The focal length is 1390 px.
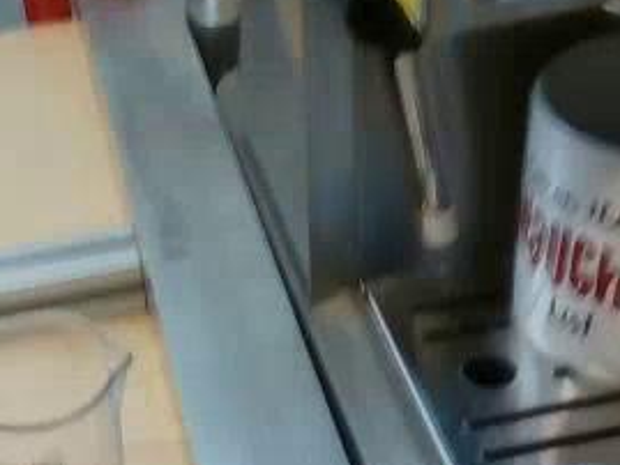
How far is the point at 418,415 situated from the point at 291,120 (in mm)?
120

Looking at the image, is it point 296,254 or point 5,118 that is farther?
point 5,118

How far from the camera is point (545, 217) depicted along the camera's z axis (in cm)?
47.4

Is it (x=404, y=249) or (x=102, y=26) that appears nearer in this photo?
(x=404, y=249)

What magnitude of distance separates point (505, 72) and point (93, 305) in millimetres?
211

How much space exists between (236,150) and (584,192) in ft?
0.697

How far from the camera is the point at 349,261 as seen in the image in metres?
0.535

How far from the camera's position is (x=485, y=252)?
1.786 feet

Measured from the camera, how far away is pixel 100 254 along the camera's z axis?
1.992 ft

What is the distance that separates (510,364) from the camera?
0.506m

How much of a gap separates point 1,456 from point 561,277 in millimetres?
195

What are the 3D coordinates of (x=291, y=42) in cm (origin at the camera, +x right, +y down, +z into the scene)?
(-0.7, -6.7, 50.7)

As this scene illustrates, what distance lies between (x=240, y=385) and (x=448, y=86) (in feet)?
0.420

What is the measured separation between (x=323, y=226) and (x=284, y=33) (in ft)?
0.233

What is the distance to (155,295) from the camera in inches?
21.77

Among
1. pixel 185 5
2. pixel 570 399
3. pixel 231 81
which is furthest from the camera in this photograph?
pixel 185 5

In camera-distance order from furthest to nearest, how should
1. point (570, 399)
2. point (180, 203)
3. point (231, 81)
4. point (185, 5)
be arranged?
1. point (185, 5)
2. point (231, 81)
3. point (180, 203)
4. point (570, 399)

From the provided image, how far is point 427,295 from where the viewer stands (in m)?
0.536

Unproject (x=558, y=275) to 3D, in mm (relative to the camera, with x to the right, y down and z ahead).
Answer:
(82, 15, 480)

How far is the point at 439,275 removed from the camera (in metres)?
0.543

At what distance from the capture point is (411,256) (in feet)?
1.775

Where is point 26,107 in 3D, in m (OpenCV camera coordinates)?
(-0.153, -0.068, 0.758)

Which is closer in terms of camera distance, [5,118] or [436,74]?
[436,74]
